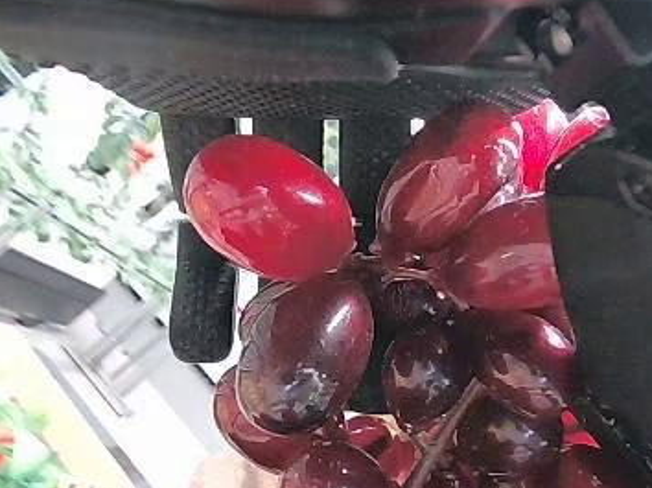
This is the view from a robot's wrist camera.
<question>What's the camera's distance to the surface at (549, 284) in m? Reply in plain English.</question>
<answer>0.089 m, roughly.</answer>
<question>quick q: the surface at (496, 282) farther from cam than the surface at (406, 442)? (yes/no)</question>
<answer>No</answer>
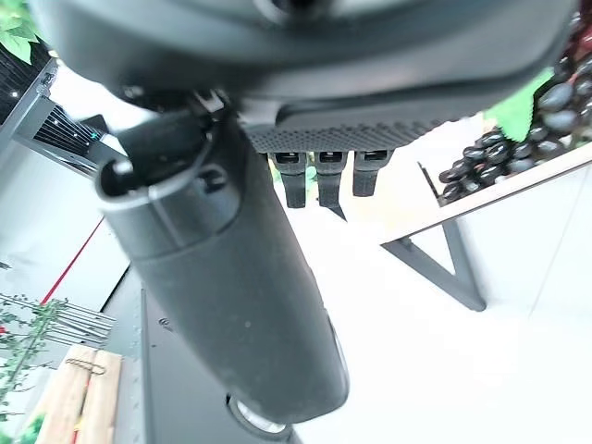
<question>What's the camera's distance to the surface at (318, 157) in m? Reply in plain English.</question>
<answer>0.135 m, roughly.</answer>
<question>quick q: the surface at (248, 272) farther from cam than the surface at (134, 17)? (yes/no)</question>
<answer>Yes</answer>
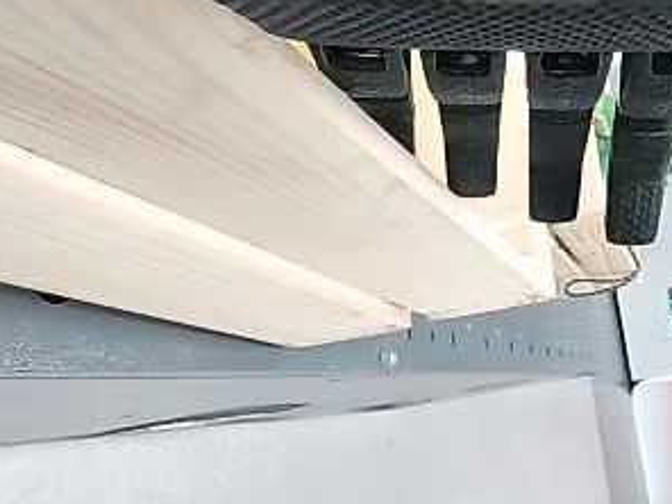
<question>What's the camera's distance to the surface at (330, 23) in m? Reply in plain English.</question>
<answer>0.083 m, roughly.</answer>
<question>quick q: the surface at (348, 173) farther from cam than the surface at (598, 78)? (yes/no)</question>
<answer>Yes</answer>
